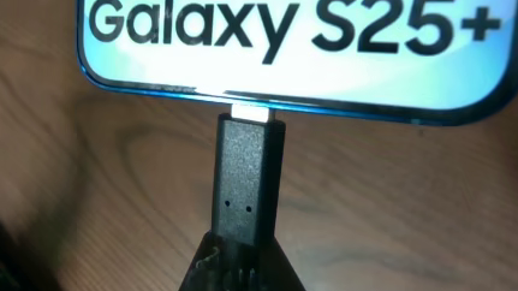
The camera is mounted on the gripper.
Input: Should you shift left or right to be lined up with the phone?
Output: Going by the photo, right.
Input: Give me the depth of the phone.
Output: The phone sits about 0.069 m away.
